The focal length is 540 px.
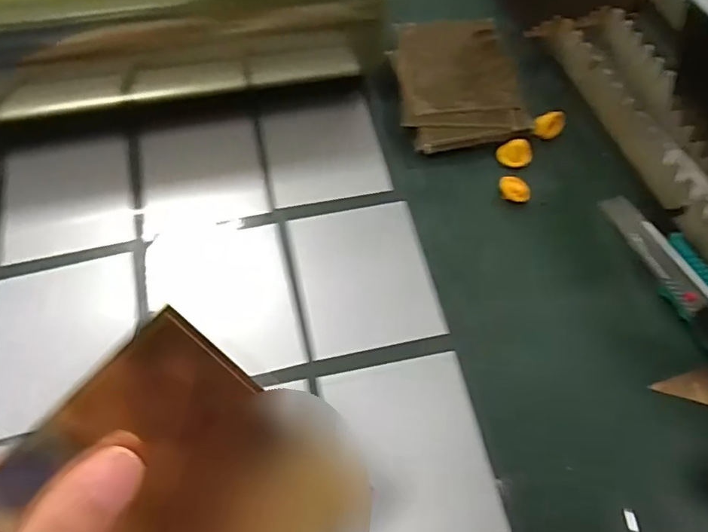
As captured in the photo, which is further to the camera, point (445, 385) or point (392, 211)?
point (392, 211)

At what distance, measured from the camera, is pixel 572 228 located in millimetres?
356

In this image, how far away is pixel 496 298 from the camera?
33.1 centimetres

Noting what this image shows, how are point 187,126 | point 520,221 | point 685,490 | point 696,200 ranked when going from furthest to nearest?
point 187,126, point 520,221, point 696,200, point 685,490

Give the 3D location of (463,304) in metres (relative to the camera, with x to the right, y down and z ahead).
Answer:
(0.067, 0.024, 0.328)

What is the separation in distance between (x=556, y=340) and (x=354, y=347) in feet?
0.40

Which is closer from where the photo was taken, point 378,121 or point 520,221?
point 520,221

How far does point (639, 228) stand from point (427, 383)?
0.17m

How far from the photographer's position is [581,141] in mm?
392

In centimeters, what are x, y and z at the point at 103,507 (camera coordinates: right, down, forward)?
(-7.2, 7.0, 15.6)

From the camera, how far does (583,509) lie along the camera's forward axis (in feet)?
0.90

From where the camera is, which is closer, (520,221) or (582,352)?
(582,352)

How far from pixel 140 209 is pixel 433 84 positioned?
0.23 m

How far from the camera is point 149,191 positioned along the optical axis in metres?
0.37

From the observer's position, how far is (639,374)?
309 mm

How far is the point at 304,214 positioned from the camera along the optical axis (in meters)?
0.37

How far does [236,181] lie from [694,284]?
0.982ft

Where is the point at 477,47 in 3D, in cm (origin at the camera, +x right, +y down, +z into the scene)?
(9.8, -17.4, 43.4)

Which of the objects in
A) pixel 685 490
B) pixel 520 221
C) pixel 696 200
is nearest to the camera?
pixel 685 490

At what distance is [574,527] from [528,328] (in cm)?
10.9

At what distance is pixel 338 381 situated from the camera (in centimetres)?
30.6

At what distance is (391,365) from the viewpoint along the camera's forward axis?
0.31 meters

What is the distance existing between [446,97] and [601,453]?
10.09 inches
